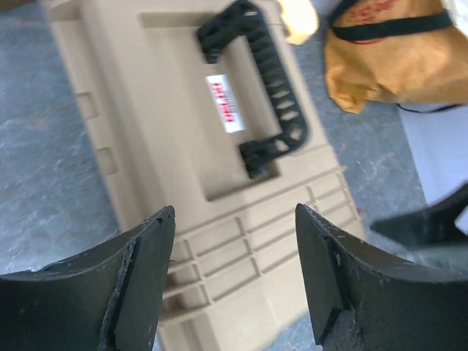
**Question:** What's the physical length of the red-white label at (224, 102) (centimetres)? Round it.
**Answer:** 6 cm.

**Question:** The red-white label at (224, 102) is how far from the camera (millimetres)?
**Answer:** 280 mm.

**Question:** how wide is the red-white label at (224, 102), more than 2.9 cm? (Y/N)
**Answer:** N.

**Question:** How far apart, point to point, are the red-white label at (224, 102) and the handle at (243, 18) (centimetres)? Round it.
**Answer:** 7 cm.

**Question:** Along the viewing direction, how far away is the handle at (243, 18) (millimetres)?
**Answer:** 244 mm.

